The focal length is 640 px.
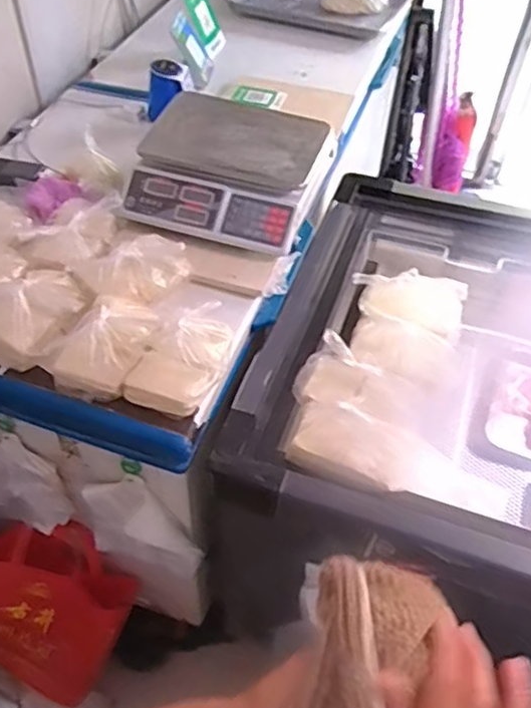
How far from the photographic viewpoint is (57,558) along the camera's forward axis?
4.327 ft

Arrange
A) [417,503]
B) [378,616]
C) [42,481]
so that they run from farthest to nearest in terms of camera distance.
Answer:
[42,481], [417,503], [378,616]

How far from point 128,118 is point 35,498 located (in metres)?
0.925

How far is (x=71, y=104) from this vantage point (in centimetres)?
156.2

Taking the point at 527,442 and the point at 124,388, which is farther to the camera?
the point at 527,442

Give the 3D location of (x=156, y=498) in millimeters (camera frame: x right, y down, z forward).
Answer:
(-181, 238, 1029)

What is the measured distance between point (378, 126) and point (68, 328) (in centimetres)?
196.8

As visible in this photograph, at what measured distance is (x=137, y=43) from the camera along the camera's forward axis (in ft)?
6.574

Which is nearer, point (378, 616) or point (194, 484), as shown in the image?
point (378, 616)

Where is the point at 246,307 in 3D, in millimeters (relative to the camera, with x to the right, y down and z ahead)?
(-35, -82, 1121)

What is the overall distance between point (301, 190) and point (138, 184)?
30.9 cm

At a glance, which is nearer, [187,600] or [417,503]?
[417,503]

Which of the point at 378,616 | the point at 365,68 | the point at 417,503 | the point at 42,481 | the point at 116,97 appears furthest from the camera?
the point at 365,68

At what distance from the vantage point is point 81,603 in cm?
136.4

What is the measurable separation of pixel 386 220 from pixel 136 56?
3.547ft

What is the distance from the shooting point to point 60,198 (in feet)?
4.122

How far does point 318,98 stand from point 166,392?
0.990 meters

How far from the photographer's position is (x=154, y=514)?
105.2cm

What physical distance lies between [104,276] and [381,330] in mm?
473

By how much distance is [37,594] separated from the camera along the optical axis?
1.349 m

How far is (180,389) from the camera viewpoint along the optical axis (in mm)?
926

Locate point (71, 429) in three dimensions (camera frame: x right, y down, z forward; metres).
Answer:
(-0.313, 0.122, 1.004)

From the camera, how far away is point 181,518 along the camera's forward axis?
3.459 feet
